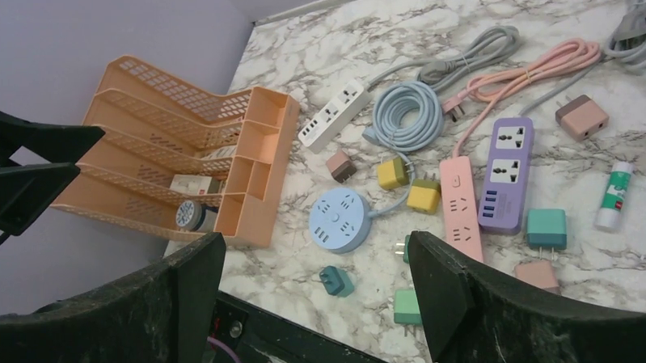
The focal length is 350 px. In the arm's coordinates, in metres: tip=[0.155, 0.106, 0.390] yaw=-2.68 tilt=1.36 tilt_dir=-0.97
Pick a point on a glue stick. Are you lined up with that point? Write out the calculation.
Glue stick: pixel (608, 218)
Where the gripper would land, going straight down: (487, 314)
Error right in the image ≈ 0.151 m
Error up in the image ≈ 0.090 m
Image right, in the arm's axes = (cos(yaw), sin(yaw)) = (cos(-2.68), sin(-2.68)) = (-0.895, -0.445)
Image up, in the arm's axes = (-sin(yaw), cos(yaw)) = (0.445, -0.895)
Move = error right · image right + error up · image up = 0.151 · (-0.895, -0.445) + 0.090 · (0.445, -0.895) = (-0.095, -0.148) m
Target = tip + move = (0.155, 0.106) + (-0.095, -0.148) = (0.060, -0.042) m
Distance to move = √((-0.095)² + (-0.148)²) = 0.176 m
Lined up (within 0.02 m)? 0.176 ≥ 0.02, so no
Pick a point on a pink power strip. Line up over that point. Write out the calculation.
Pink power strip: pixel (462, 231)
Where the gripper would land, going straight down: (487, 314)
Error right in the image ≈ -0.007 m
Error up in the image ≈ 0.103 m
Image right, in the arm's axes = (cos(yaw), sin(yaw)) = (cos(-2.68), sin(-2.68)) = (-0.895, -0.445)
Image up, in the arm's axes = (-sin(yaw), cos(yaw)) = (0.445, -0.895)
Move = error right · image right + error up · image up = -0.007 · (-0.895, -0.445) + 0.103 · (0.445, -0.895) = (0.052, -0.089) m
Target = tip + move = (0.155, 0.106) + (0.052, -0.089) = (0.207, 0.017) m
Distance to move = √(0.052² + (-0.089)²) = 0.103 m
Lined up to begin with (within 0.02 m)? 0.103 ≥ 0.02, so no
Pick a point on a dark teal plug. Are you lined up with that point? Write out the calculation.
Dark teal plug: pixel (334, 277)
Where the gripper would land, going straight down: (487, 314)
Error right in the image ≈ -0.200 m
Error up in the image ≈ 0.063 m
Image right, in the arm's axes = (cos(yaw), sin(yaw)) = (cos(-2.68), sin(-2.68)) = (-0.895, -0.445)
Image up, in the arm's axes = (-sin(yaw), cos(yaw)) = (0.445, -0.895)
Move = error right · image right + error up · image up = -0.200 · (-0.895, -0.445) + 0.063 · (0.445, -0.895) = (0.207, 0.033) m
Target = tip + move = (0.155, 0.106) + (0.207, 0.033) = (0.362, 0.139) m
Distance to move = √(0.207² + 0.033²) = 0.210 m
Lined up (within 0.02 m)? 0.210 ≥ 0.02, so no
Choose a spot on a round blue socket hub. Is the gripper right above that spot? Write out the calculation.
Round blue socket hub: pixel (339, 215)
Where the gripper would land, going straight down: (487, 314)
Error right in the image ≈ -0.198 m
Error up in the image ≈ 0.168 m
Image right, in the arm's axes = (cos(yaw), sin(yaw)) = (cos(-2.68), sin(-2.68)) = (-0.895, -0.445)
Image up, in the arm's axes = (-sin(yaw), cos(yaw)) = (0.445, -0.895)
Move = error right · image right + error up · image up = -0.198 · (-0.895, -0.445) + 0.168 · (0.445, -0.895) = (0.252, -0.062) m
Target = tip + move = (0.155, 0.106) + (0.252, -0.062) = (0.407, 0.044) m
Distance to move = √(0.252² + (-0.062)²) = 0.260 m
Lined up (within 0.02 m)? 0.260 ≥ 0.02, so no
